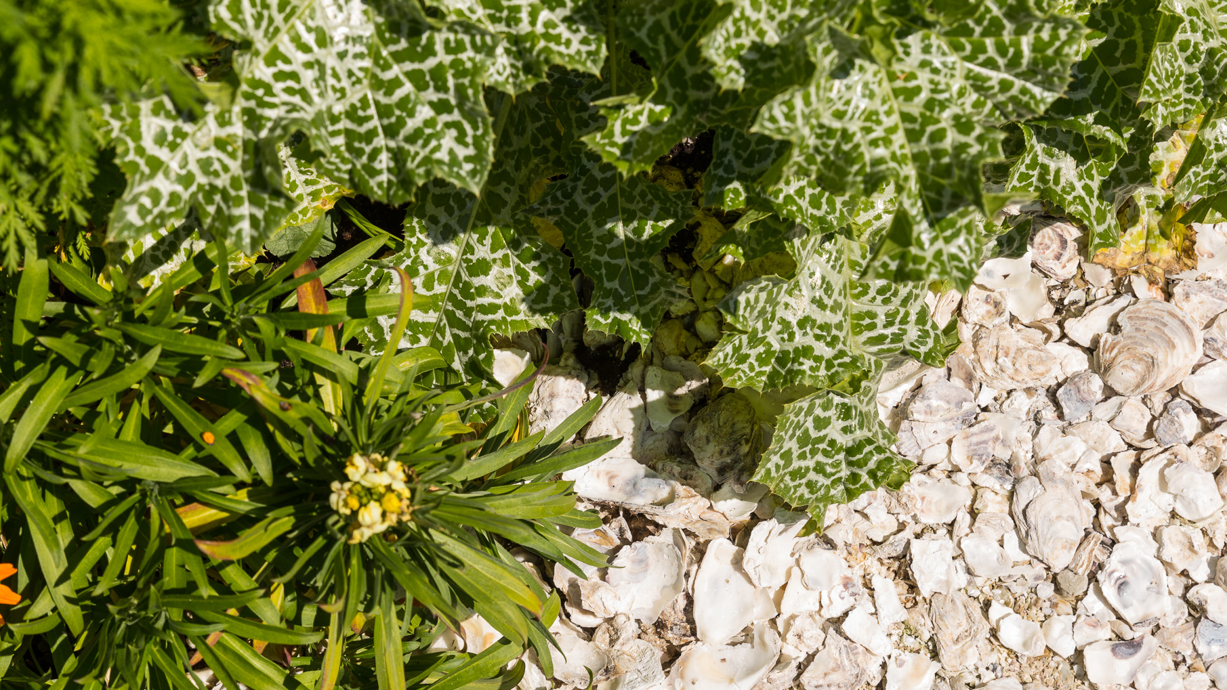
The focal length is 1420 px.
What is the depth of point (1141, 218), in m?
0.839
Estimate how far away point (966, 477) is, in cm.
83.4
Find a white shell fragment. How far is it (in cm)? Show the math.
Location: (1149, 349)
Opposite edges: (1104, 381), (1190, 320)
Apparent size = √((1190 - 1104)² + (381 - 320)²) = 105 px
Actual size ≈ 6.1 cm
Distance from the camera = focal length · actual size / apparent size = 1420 · 6.1 / 105 = 82.5 cm
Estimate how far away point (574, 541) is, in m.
0.751
